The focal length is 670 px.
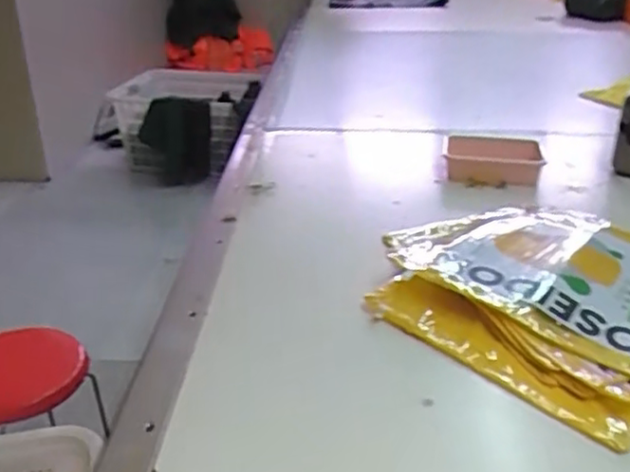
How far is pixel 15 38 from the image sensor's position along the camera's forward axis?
1.81 meters

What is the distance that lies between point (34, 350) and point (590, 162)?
44.14 inches

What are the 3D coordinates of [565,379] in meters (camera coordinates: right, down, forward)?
(0.258, 0.148, 0.686)

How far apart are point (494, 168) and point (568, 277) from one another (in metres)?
0.43

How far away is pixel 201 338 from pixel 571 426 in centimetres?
39.7

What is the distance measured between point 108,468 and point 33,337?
0.83 metres

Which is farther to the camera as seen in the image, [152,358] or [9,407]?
[9,407]

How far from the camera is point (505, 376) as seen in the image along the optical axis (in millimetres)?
693

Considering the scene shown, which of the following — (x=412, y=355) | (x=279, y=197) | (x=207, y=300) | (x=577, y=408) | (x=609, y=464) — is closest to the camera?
(x=609, y=464)

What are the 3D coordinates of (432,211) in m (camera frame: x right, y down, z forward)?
(0.206, -0.043, 1.180)

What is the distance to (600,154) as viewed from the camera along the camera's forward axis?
123.1 centimetres

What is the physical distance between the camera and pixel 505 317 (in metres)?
0.76

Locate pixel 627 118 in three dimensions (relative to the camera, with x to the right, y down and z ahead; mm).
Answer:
(547, -205, 1164)

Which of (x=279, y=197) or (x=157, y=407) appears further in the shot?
(x=279, y=197)

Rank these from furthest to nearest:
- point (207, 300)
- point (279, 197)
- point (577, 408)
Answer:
point (279, 197), point (207, 300), point (577, 408)

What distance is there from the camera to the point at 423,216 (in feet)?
3.87

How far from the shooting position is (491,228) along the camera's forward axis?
3.214 ft

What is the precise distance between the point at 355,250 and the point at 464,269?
0.41 metres

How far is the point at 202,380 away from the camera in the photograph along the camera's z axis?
0.69m

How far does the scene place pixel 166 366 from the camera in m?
0.71

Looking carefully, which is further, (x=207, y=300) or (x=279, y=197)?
(x=279, y=197)

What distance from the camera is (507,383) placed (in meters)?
0.68

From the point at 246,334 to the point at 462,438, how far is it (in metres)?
0.27
